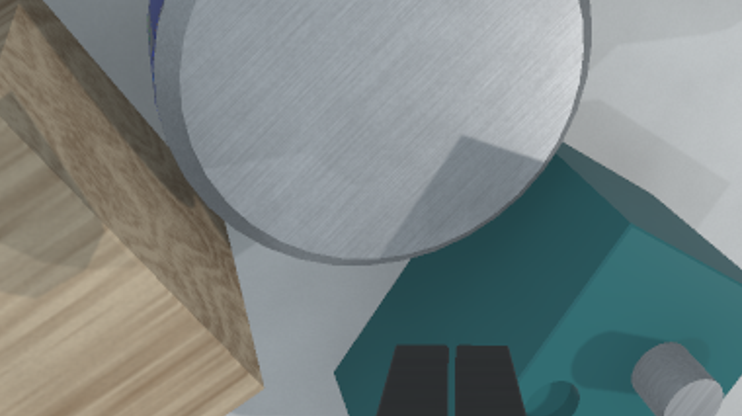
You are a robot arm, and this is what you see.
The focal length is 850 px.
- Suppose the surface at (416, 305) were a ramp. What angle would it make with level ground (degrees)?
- 90 degrees
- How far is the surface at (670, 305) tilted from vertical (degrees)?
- 90 degrees
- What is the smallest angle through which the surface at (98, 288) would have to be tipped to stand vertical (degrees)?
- 90 degrees
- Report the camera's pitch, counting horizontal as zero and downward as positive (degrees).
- 58 degrees
